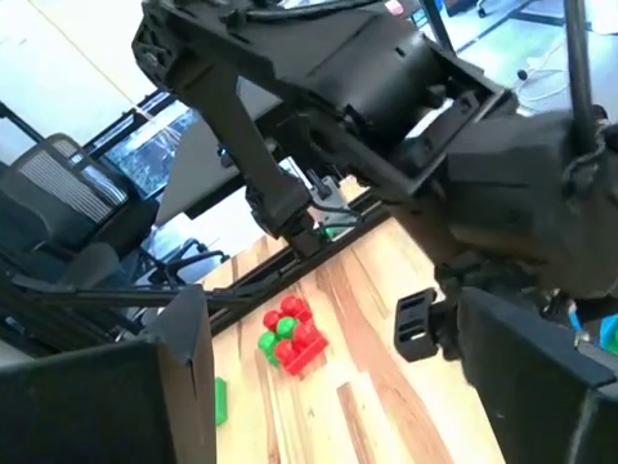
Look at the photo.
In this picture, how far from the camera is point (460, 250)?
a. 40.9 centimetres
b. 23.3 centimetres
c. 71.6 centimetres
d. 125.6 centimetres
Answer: b
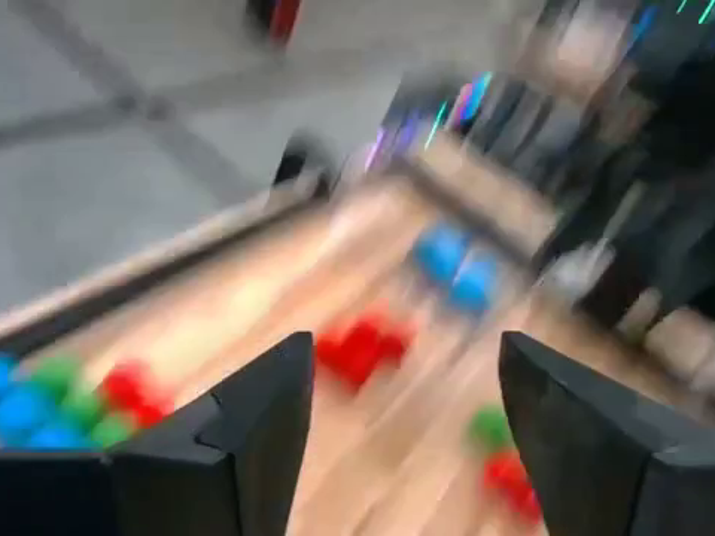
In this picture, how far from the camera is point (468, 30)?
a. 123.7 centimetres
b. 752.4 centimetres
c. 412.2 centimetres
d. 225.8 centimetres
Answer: c
